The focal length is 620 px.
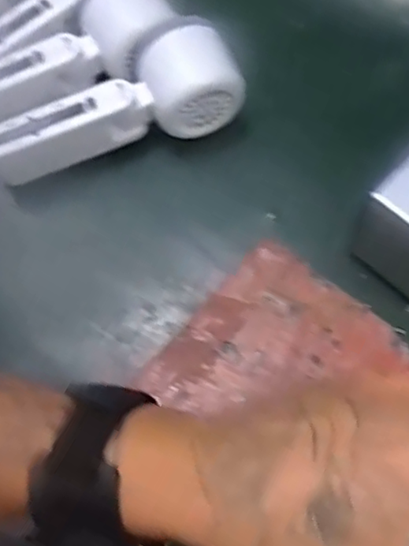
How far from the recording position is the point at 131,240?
16.98 inches

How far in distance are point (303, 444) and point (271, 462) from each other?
1.3 centimetres

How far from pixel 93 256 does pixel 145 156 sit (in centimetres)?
7.7

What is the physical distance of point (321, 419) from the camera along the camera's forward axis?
218mm

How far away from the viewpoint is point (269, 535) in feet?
0.675

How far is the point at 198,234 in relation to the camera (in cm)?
43.8

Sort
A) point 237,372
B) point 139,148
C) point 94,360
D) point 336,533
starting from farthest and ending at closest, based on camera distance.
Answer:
point 139,148 > point 94,360 > point 237,372 > point 336,533

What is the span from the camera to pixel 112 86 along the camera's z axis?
38.3cm

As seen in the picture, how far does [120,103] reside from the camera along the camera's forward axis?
0.383 m

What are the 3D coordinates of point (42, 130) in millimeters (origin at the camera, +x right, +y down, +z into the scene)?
(-98, -86, 380)

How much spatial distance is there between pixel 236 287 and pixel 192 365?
5.0cm

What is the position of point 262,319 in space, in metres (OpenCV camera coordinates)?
(0.031, 0.026, 0.336)

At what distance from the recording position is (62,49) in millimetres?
395

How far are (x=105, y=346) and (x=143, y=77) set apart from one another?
16.9cm

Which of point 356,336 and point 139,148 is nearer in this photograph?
point 356,336

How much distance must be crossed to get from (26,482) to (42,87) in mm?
285

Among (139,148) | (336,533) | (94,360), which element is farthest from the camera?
(139,148)

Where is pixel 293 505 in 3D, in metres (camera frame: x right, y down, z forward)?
(0.030, 0.078, 0.205)

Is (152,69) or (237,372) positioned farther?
(152,69)

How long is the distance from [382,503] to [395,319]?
0.621 ft

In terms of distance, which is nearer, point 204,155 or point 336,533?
point 336,533

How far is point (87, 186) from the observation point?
421 millimetres

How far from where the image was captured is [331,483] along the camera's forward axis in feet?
0.666
